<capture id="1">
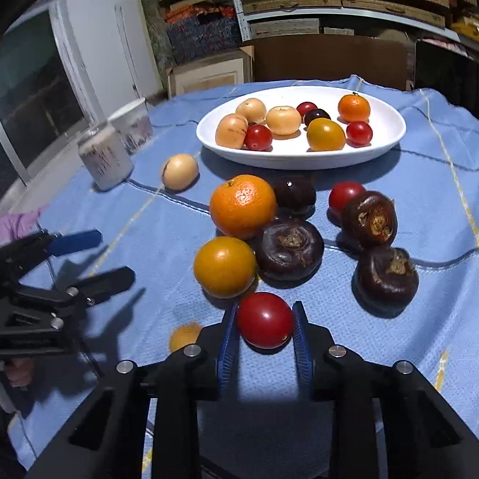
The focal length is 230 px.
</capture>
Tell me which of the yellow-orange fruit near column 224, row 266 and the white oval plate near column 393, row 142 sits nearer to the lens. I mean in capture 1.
The nearer one is the yellow-orange fruit.
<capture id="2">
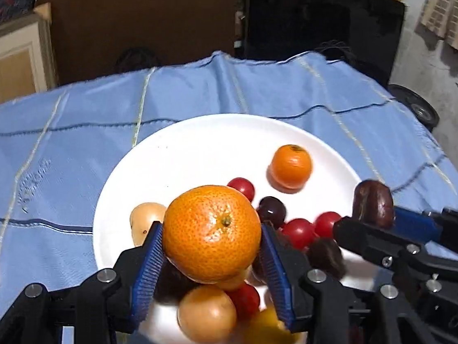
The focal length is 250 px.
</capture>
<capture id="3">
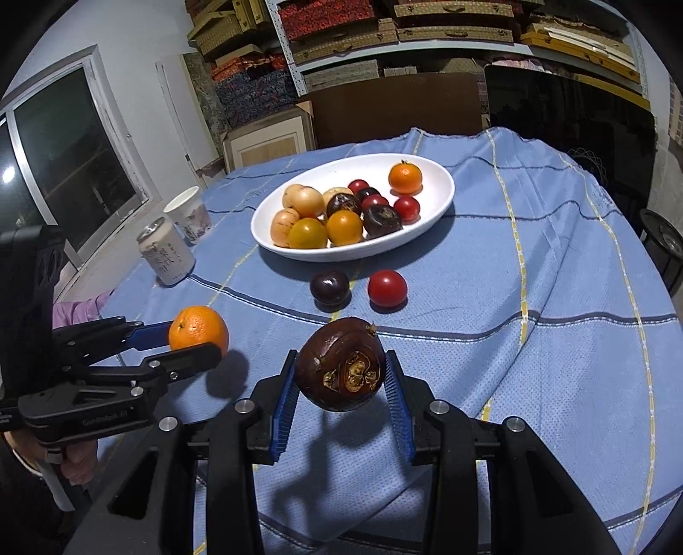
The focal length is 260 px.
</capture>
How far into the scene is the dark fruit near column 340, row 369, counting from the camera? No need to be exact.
Its depth is about 10 centimeters.
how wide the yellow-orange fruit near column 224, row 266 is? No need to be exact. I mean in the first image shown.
About 4 centimeters, judging by the image.
